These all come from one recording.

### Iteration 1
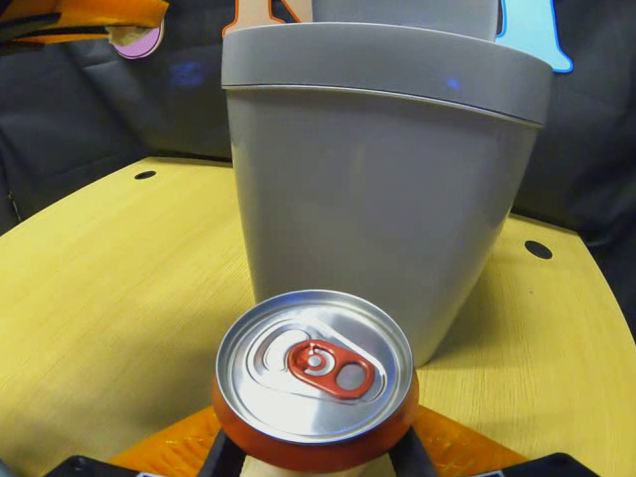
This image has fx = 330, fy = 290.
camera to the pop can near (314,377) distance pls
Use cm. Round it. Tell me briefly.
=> Close to 8 cm.
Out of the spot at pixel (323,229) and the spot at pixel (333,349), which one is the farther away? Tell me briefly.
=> The spot at pixel (323,229).
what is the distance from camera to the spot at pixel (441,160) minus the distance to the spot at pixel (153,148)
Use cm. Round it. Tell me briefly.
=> Close to -56 cm.
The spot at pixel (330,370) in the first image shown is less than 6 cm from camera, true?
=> no
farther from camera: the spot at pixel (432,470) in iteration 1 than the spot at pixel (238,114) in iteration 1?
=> no

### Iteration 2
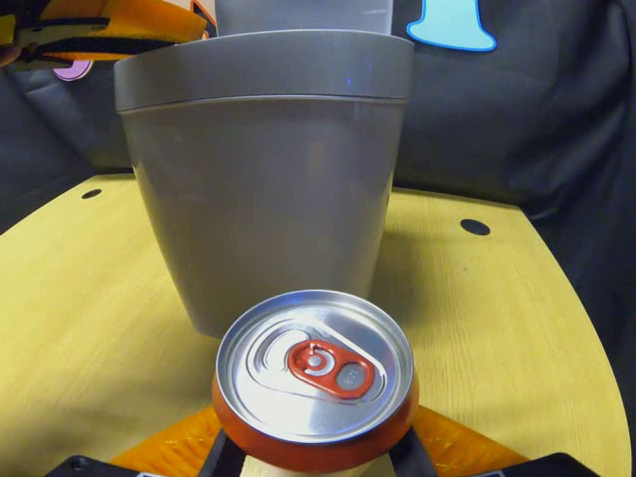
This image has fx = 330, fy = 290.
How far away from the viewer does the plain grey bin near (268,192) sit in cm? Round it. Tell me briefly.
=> I'd say 19 cm.

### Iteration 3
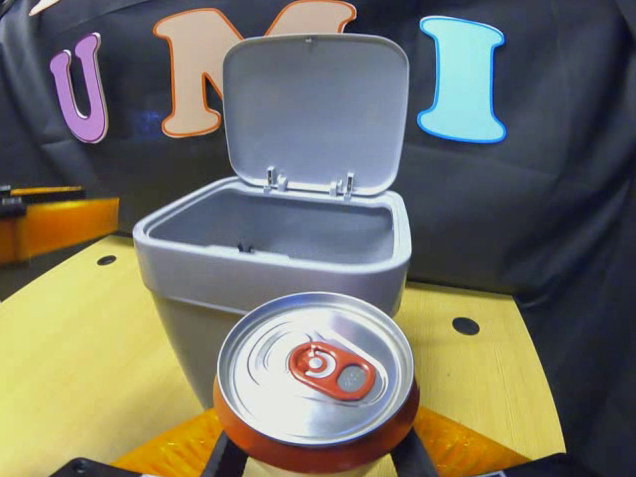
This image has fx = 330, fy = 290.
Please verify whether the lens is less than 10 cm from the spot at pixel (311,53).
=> no
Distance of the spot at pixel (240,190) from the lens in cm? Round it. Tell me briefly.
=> Somewhere near 34 cm.
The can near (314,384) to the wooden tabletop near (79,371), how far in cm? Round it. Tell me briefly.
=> ~49 cm
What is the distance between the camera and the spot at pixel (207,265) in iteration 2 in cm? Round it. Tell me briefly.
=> Maybe 23 cm.
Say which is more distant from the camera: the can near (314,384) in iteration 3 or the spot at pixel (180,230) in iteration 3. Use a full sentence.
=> The spot at pixel (180,230) in iteration 3 is the farther one.
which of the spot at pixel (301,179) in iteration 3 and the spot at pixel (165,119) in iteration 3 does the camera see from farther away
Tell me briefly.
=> The spot at pixel (165,119) in iteration 3, it's more distant.
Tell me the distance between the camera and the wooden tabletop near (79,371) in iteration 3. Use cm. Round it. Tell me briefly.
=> I'd say 35 cm.
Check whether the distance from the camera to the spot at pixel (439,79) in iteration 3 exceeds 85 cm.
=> no
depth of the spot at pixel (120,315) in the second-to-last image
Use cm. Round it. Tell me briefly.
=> 31 cm from the camera.
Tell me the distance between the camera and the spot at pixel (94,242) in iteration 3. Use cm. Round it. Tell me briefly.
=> Roughly 76 cm from the viewpoint.
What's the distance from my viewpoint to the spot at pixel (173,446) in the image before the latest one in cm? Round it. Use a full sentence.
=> The camera is 8 cm from the spot at pixel (173,446) in the image before the latest one.
